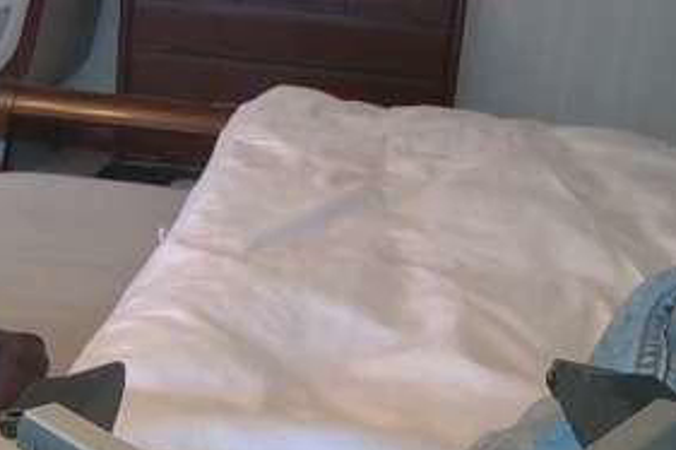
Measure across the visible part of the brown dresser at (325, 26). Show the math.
Real size ≈ 114.5 cm
Edges: (123, 9), (461, 38)
Apparent size = √((461 − 123)² + (38 − 9)²) = 339 px
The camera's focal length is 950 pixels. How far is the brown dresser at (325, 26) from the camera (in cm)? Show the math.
Distance from the camera = focal length × real size / apparent size = 950 × 114.5 / 339 = 320.9 cm
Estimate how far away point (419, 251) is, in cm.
95.1
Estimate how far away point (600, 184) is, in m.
1.315
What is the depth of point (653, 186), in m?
1.325
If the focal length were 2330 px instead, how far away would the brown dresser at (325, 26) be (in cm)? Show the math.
Distance from the camera = focal length × real size / apparent size = 2330 × 114.5 / 339 = 787.0 cm
